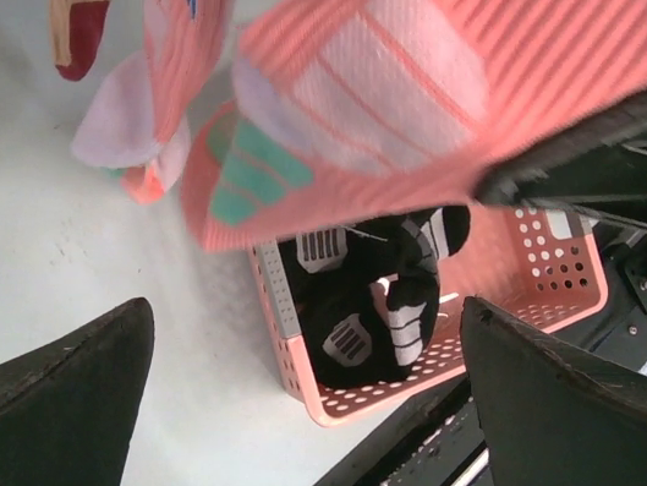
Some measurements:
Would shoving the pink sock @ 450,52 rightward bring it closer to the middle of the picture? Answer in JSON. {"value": "no"}
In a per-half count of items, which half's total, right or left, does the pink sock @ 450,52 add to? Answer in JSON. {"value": "right"}
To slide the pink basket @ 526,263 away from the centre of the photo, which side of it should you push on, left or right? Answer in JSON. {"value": "left"}
